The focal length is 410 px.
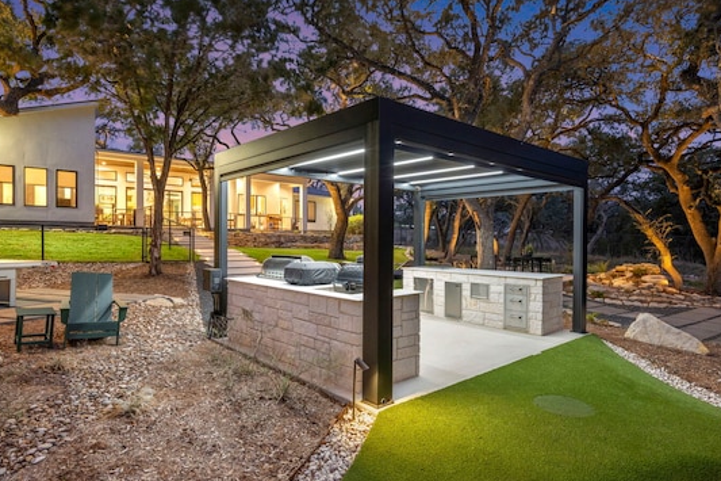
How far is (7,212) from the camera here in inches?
574

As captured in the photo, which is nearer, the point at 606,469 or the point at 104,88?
the point at 606,469

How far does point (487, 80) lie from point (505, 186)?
5401 millimetres

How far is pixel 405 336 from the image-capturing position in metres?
5.00

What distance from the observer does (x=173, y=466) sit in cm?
321

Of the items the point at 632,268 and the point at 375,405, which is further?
the point at 632,268

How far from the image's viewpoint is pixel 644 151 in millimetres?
17120

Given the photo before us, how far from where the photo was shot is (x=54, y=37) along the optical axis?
9.85 meters

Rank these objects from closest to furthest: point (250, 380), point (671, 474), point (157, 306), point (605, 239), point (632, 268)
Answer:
point (671, 474) → point (250, 380) → point (157, 306) → point (632, 268) → point (605, 239)

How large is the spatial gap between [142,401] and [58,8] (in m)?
9.56

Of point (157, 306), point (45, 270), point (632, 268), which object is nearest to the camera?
point (157, 306)

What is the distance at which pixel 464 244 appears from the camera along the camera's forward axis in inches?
1396

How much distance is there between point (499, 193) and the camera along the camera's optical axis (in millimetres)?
9024

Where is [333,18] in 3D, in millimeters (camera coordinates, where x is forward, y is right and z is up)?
(11969, -798, 6465)

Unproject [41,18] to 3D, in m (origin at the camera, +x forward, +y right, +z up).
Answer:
(9.67, -7.69, 5.34)

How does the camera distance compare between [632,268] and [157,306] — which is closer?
[157,306]

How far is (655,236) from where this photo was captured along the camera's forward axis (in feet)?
53.5

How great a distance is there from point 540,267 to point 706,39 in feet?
27.1

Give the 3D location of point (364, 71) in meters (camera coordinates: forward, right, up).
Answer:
(13.72, 0.12, 5.63)

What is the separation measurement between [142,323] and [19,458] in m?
4.64

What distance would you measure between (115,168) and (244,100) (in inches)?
463

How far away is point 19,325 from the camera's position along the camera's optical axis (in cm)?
561

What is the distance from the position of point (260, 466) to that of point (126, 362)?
341 cm
